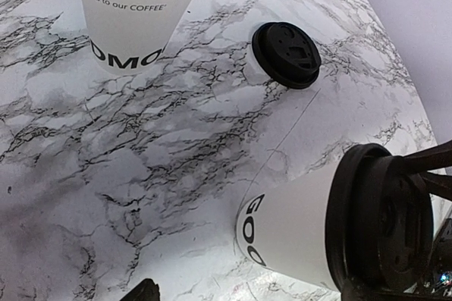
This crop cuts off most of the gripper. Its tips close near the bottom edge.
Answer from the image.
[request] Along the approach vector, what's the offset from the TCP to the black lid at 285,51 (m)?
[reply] 0.215 meters forward.
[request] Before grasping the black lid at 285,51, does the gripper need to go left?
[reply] no
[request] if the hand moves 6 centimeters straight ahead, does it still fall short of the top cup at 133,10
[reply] yes
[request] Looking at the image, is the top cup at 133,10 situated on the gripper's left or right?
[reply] That's left.
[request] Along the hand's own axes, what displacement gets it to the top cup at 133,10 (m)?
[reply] It's 0.062 meters left, 0.113 meters up and 0.073 meters forward.
